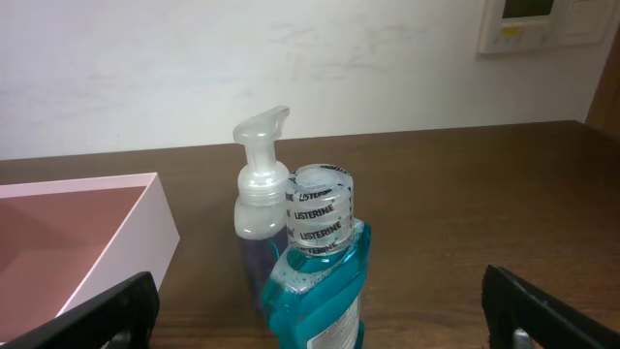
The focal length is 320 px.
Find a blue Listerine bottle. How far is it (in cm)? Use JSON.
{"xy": [315, 282], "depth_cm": 14.4}
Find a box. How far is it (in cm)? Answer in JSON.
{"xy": [89, 233], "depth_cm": 36.5}
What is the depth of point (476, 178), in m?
0.458
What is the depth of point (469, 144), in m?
0.556
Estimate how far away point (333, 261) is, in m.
0.147
